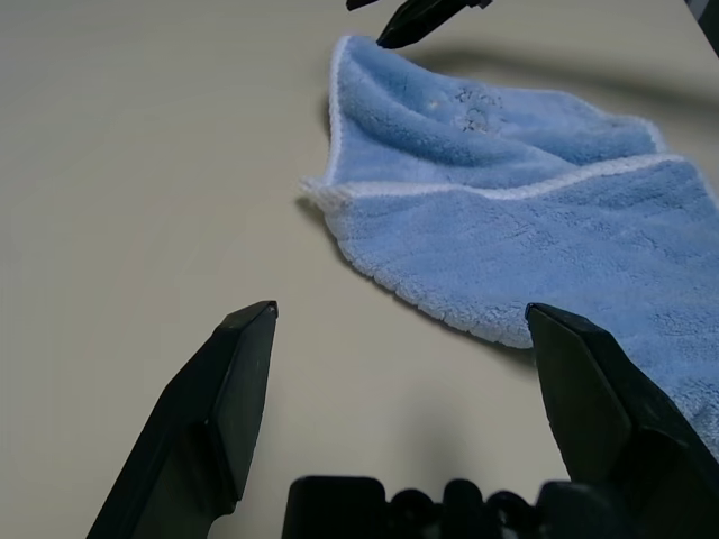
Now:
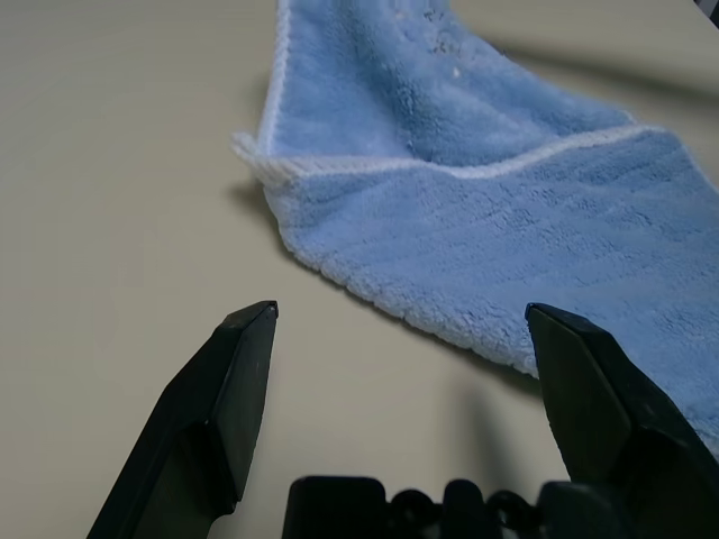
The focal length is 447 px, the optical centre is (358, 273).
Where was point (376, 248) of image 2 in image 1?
[421, 260]
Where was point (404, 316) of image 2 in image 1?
[444, 317]
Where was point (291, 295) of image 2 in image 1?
[351, 296]
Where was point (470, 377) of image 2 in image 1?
[494, 370]
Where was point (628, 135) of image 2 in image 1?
[644, 166]
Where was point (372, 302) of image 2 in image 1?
[416, 305]
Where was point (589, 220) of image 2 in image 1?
[603, 242]
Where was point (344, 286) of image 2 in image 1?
[393, 291]
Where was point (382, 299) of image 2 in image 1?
[426, 302]
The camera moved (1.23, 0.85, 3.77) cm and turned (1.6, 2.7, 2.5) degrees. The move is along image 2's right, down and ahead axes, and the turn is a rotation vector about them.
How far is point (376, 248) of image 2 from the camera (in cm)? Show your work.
In image 1: (421, 260)
Lens distortion: small
With the camera's turn undone = (421, 260) rotated by (-1.6, -2.7, -2.5) degrees = (399, 270)
Parallax in x = 399 - 376 = 23 px
Pixels from centre = 399 - 358 = 41 px
Depth = (focal length · move right - pixels from centre · move ahead) / parallax = (447 · 1.23 - 41 · 3.77) / 23 = (549.81 - 154.57) / 23 = 395.24 / 23 = 17.2 cm
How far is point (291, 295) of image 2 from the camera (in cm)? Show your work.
In image 1: (351, 296)
Lens distortion: small
With the camera's turn undone = (351, 296) rotated by (-1.6, -2.7, -2.5) degrees = (331, 309)
Parallax in x = 331 - 291 = 40 px
Pixels from centre = 331 - 358 = -27 px
Depth = (focal length · move right - pixels from centre · move ahead) / parallax = (447 · 1.23 - (-27) · 3.77) / 40 = (549.81 - (-101.79)) / 40 = 651.6 / 40 = 16.3 cm
